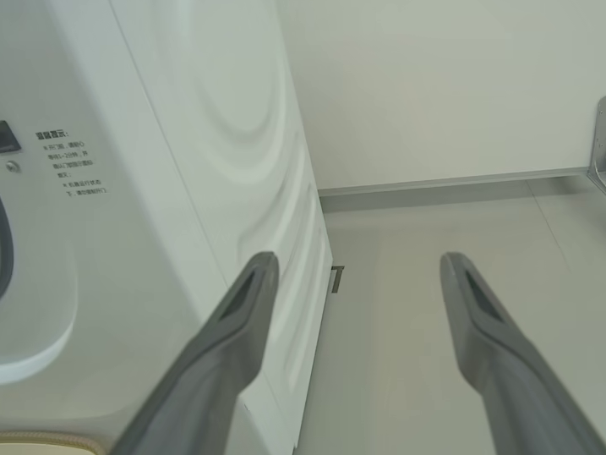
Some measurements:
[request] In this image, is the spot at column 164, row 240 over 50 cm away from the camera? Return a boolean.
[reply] false
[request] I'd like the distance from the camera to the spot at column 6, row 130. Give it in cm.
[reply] 30 cm, roughly.
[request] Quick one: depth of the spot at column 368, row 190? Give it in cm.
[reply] Somewhere near 101 cm.
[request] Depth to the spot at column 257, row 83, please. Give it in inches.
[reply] It's 21 in away.
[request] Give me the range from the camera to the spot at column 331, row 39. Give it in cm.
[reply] Roughly 84 cm from the viewpoint.
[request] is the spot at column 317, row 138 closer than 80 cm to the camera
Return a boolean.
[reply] false
